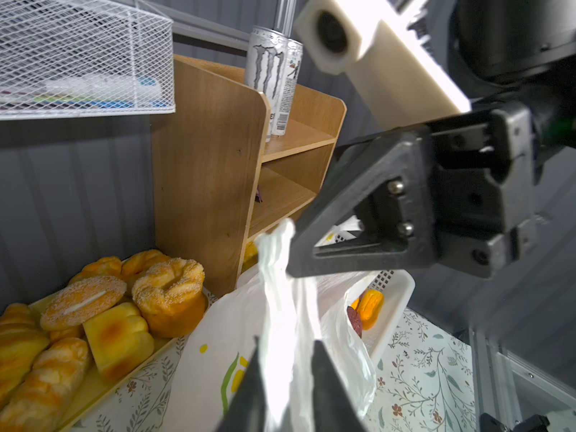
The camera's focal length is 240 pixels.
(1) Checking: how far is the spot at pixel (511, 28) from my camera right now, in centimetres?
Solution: 12.7 centimeters.
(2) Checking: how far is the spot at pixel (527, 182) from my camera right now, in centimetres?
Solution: 10.0 centimeters.
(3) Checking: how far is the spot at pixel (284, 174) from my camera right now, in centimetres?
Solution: 70.7 centimeters.
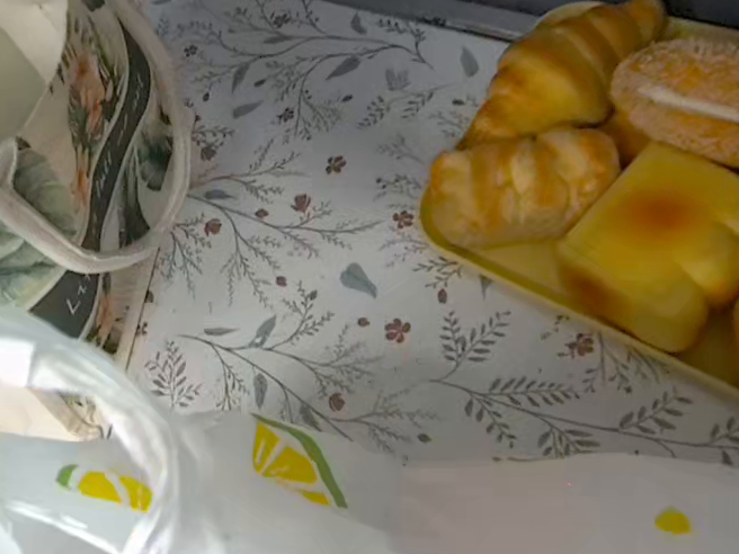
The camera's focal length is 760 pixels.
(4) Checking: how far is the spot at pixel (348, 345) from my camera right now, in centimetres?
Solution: 53.8 centimeters.
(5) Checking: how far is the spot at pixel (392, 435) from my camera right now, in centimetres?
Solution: 50.6 centimeters.
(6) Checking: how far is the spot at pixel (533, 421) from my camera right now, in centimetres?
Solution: 49.4 centimeters.
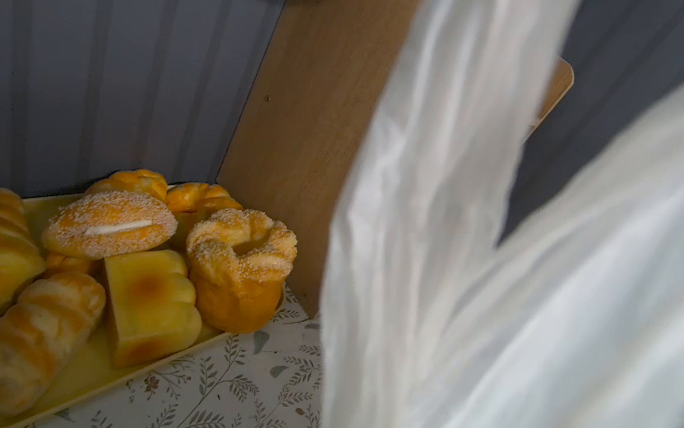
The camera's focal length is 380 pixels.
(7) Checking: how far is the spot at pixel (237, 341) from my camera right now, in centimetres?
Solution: 44.0 centimeters.
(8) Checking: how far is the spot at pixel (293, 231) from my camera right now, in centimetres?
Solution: 50.9 centimeters.
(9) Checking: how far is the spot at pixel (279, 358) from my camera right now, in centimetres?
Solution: 44.9 centimeters.
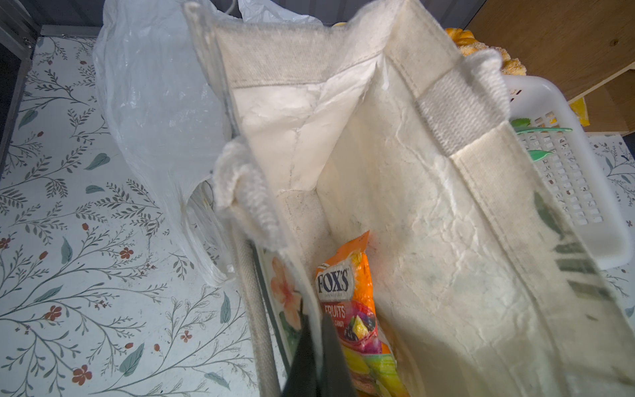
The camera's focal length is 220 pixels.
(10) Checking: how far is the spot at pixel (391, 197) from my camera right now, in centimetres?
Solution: 17.0 centimeters.
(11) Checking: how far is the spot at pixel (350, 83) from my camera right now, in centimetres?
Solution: 13.9 centimeters.
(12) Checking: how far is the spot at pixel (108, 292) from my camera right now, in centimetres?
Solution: 27.7 centimeters.
